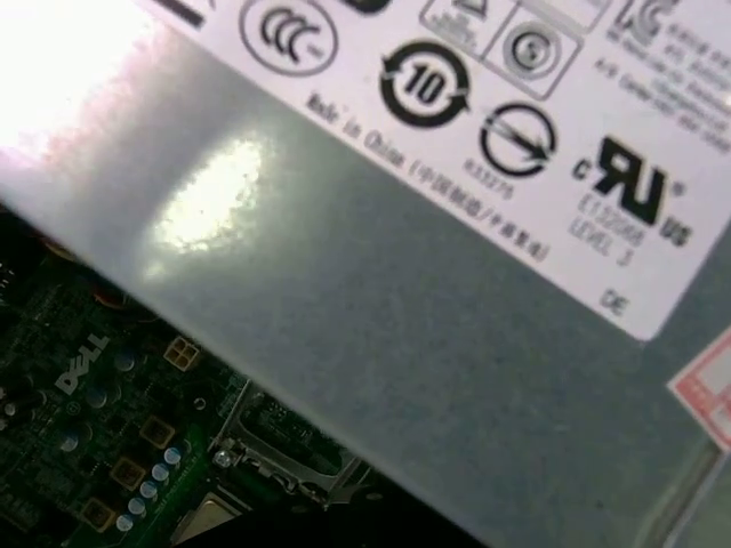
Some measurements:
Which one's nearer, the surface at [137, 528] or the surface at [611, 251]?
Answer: surface at [611, 251]
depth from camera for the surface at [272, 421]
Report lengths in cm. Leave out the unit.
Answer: 17.2
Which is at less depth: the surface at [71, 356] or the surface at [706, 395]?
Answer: surface at [706, 395]
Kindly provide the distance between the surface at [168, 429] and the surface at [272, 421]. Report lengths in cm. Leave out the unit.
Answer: 3.8
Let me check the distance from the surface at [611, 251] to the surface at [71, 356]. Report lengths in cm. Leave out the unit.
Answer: 19.4
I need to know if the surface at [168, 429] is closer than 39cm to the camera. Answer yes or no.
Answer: yes
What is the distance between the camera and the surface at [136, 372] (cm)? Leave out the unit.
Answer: 17.3
